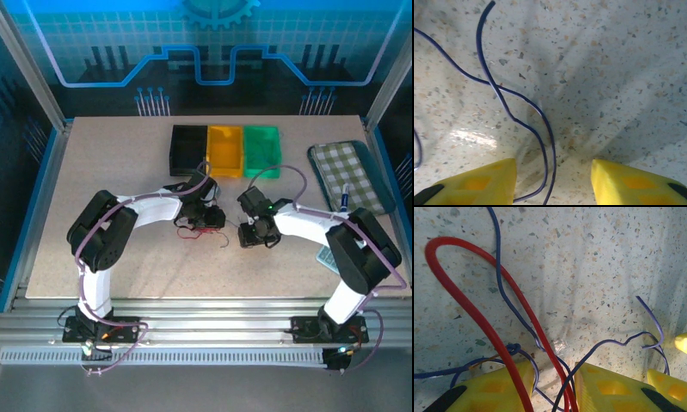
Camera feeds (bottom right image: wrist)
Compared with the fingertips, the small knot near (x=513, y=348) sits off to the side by 0.02m to the left.
